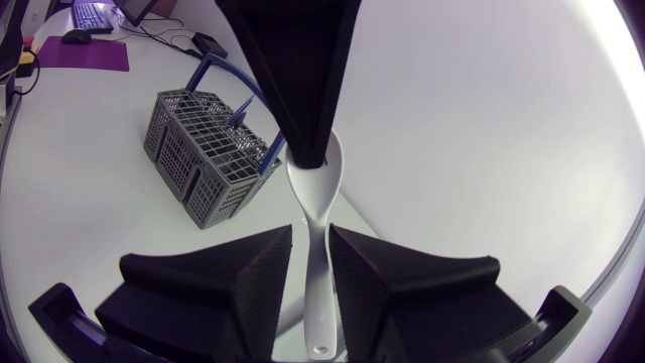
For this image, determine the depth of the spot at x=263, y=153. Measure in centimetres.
39.1 cm

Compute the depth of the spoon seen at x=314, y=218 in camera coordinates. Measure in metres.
0.105 m

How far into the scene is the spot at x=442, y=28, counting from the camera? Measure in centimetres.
55.2 cm

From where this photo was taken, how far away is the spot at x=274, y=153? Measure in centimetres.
32.3 cm

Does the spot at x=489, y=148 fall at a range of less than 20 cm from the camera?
No

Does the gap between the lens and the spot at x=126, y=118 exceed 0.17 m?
Yes

